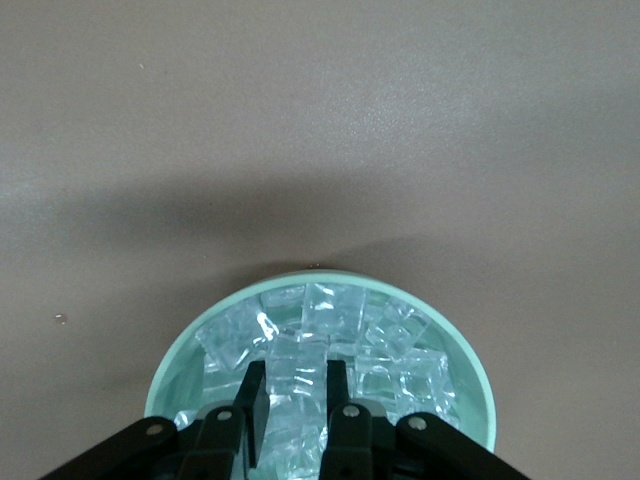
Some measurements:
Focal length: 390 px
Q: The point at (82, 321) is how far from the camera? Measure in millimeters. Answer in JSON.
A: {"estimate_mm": 195}
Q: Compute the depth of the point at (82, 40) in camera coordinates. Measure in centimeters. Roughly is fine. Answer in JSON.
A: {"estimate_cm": 17}
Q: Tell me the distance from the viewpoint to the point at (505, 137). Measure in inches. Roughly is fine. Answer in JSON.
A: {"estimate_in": 7}
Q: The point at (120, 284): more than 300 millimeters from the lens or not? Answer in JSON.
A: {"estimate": false}
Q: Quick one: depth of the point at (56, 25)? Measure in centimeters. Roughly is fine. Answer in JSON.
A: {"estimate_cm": 17}
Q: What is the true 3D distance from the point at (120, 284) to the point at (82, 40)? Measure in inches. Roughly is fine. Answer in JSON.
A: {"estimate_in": 4}
